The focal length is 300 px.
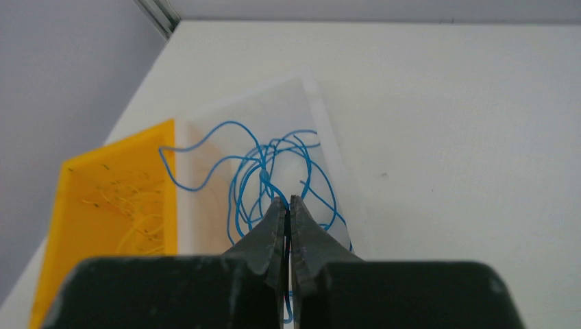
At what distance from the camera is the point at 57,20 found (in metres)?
0.361

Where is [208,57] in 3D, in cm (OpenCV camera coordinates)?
(-11.1, -14.9, 39.8)

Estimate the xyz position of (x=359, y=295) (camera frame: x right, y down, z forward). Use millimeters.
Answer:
(7, 13, 31)

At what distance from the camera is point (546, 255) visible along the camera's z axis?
199 millimetres

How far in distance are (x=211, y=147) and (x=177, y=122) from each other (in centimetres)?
3.4

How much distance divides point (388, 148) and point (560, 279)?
0.147 metres

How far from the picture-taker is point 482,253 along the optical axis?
8.30 inches

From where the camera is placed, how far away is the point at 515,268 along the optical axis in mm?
201

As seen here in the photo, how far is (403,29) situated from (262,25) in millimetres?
181

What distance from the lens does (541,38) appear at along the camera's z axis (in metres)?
0.265

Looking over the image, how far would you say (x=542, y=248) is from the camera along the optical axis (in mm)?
202

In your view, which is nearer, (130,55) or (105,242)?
(105,242)

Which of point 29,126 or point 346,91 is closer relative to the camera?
point 346,91

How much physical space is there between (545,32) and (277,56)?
10.43 inches

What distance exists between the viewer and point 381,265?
0.107 feet

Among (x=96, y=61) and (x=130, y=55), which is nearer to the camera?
(x=96, y=61)

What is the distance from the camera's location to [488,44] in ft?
0.916
